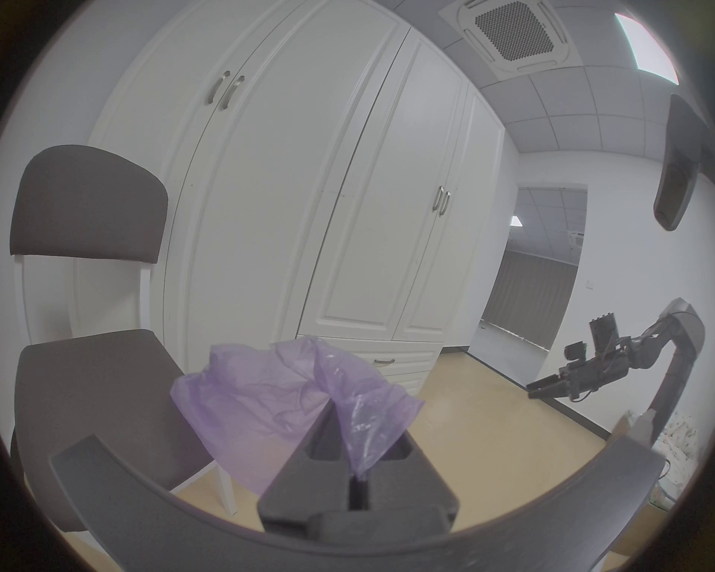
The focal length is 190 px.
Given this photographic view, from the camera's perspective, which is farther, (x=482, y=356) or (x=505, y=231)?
(x=482, y=356)

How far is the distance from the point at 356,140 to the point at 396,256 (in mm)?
398

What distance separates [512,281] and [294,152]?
23.637ft

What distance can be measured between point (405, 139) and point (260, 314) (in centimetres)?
72.9

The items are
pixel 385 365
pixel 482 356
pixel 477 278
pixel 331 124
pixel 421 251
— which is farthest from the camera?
pixel 482 356

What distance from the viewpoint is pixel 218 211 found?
0.393m

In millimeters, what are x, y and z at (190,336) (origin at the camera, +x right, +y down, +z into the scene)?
(-475, 143, 434)

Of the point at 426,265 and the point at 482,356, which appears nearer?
the point at 426,265

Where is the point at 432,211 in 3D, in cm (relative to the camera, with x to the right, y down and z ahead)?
(28.9, -28.9, 68.9)

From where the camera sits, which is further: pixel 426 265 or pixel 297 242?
pixel 426 265

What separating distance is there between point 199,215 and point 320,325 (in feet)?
1.531

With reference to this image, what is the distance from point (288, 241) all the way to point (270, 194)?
13.4cm

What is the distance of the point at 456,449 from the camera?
733 millimetres

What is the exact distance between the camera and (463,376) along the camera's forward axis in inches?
63.19

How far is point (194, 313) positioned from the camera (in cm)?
42.8

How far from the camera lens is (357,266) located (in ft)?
2.016

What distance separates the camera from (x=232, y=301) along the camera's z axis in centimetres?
47.0

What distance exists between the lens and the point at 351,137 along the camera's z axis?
1.574ft

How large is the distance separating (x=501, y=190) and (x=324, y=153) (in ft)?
7.558

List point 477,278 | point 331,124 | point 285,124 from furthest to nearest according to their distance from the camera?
point 477,278
point 331,124
point 285,124

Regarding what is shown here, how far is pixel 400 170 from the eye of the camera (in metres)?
0.579

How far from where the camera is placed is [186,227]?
365 millimetres

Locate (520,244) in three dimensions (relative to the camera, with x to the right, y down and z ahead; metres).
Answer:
(5.005, -1.275, 4.755)
